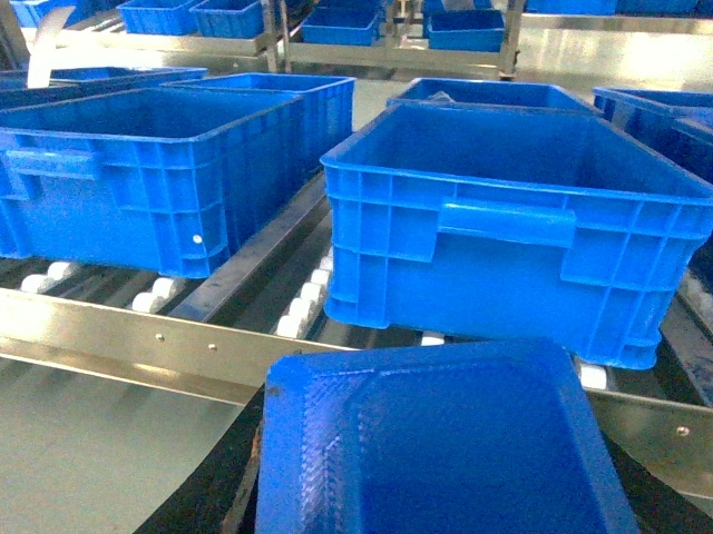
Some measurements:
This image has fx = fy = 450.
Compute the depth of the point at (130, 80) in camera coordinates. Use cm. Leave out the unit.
100.3

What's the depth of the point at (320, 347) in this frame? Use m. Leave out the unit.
0.406

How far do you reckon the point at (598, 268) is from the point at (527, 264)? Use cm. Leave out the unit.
5.6

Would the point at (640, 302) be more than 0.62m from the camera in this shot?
No

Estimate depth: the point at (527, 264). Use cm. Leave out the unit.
38.0

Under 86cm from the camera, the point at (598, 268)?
Yes

